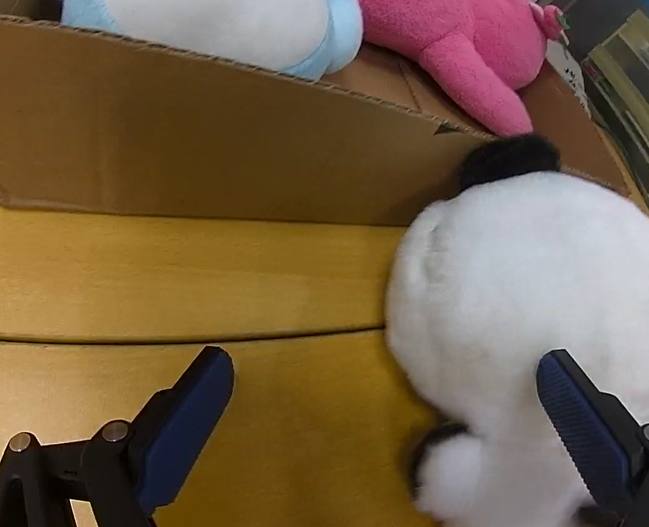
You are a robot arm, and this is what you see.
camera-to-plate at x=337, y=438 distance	Not in the image.
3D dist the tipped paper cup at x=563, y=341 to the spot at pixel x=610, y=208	Not in view.
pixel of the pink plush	x=443, y=6
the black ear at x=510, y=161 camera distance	6 inches.
